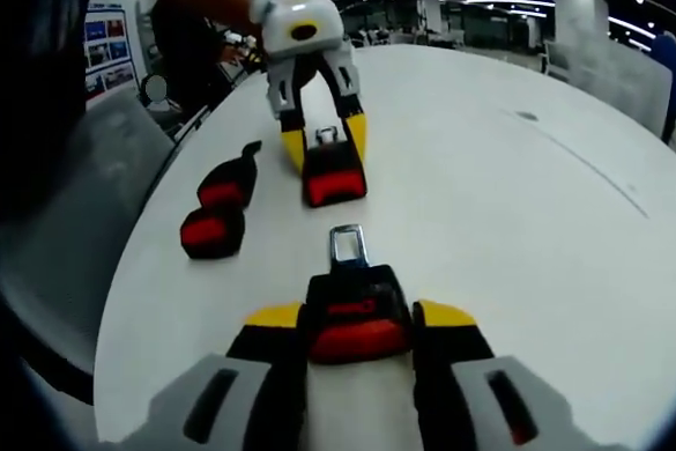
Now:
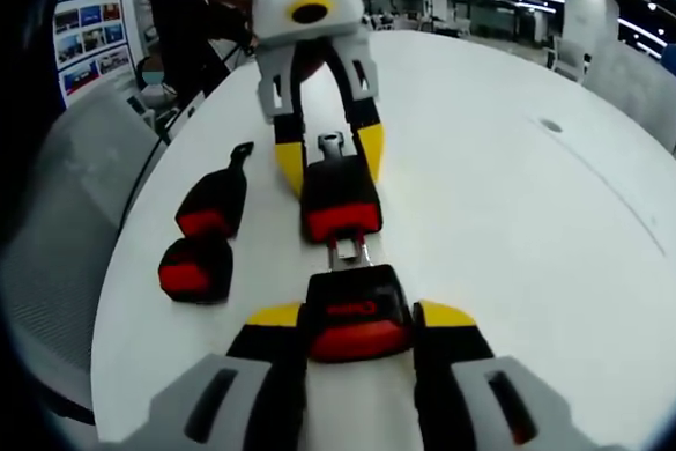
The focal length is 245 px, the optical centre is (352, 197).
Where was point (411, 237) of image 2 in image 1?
[395, 199]
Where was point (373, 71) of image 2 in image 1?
[355, 73]
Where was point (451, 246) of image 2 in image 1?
[429, 204]
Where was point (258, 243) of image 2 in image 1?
[267, 211]
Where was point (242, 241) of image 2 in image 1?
[253, 211]
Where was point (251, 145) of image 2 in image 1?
[259, 143]
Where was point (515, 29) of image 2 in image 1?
[509, 37]
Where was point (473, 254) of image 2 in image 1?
[448, 209]
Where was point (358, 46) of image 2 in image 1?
[343, 56]
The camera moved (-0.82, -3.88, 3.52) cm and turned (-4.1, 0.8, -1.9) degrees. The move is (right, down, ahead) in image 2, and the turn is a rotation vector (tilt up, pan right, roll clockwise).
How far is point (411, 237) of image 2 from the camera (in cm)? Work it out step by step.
Match in image 1: (395, 199)
Lens distortion: small
Without the rotation = (395, 199) rotated by (4.1, -0.8, 1.9) degrees = (392, 183)
Disparity in y = 183 - 237 = -54 px
Pixels from centre = 183 - 197 = -14 px
Depth = (focal length * move down - pixels from centre * move ahead) / disparity = (245 * (-3.88) - (-14) * 3.52) / (-54) = (-950.6 - (-49.28)) / (-54) = -901.32 / (-54) = 16.7 cm
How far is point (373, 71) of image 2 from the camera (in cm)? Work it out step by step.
Match in image 1: (355, 73)
Lens distortion: too large to triangulate
Depth ≈ 17.6 cm
